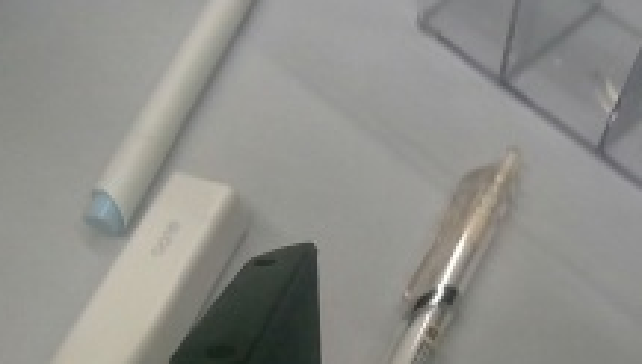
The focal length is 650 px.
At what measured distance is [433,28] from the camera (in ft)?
0.762

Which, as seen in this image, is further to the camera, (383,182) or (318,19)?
(318,19)

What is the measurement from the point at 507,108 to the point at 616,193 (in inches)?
1.85

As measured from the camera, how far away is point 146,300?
0.521 feet

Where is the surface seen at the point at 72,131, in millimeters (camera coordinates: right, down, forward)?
(-77, -15, 219)

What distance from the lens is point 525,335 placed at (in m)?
0.166

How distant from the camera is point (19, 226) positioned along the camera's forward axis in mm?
199

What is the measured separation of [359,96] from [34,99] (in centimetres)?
10.5

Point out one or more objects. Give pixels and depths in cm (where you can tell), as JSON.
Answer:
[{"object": "white flat box", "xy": [107, 324], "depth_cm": 15.6}, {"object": "clear pen", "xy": [427, 324]}]

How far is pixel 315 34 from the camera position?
0.780 ft

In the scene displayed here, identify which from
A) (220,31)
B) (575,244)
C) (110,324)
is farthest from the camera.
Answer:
(220,31)

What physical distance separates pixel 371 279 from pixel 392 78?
77 mm

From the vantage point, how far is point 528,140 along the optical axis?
0.673 ft

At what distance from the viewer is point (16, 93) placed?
229 millimetres

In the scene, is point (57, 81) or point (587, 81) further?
point (57, 81)

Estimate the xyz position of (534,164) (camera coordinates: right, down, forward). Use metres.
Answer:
(0.068, -0.006, 0.200)

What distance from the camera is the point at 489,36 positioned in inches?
8.23

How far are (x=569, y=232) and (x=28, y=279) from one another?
154mm
